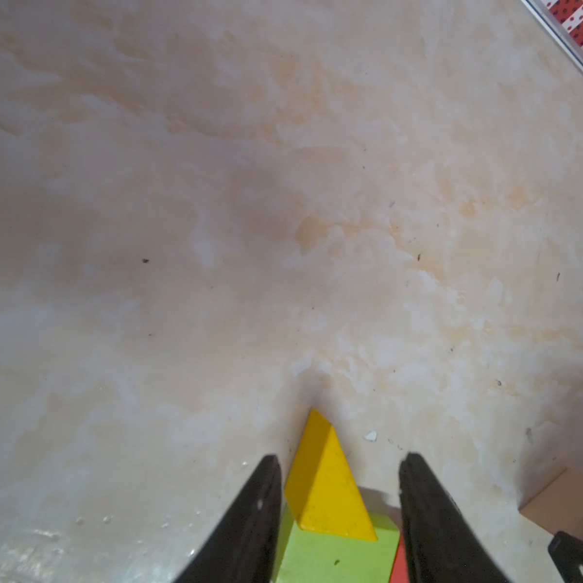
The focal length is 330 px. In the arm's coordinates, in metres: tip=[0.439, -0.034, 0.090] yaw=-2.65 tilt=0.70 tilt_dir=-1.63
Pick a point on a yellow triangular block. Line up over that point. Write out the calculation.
Yellow triangular block: pixel (325, 489)
Going straight down, the gripper lands at: (277, 413)
Gap right in the image ≈ 0.014 m
Gap up in the image ≈ -0.025 m
Image right, in the arm's axes = (cos(yaw), sin(yaw)) = (cos(-2.65), sin(-2.65)) = (-0.882, -0.472)
Image up, in the arm's axes = (-sin(yaw), cos(yaw)) = (0.472, -0.882)
Move = gap right · image right + gap up · image up = 0.014 · (-0.882, -0.472) + (-0.025) · (0.472, -0.882) = (-0.024, 0.015) m
Goal = tip + move = (0.439, -0.034) + (-0.024, 0.015) = (0.415, -0.019) m
Distance to move = √((-0.024)² + 0.015²) = 0.028 m
Already lined up (within 0.02 m)? 0.028 ≥ 0.02, so no
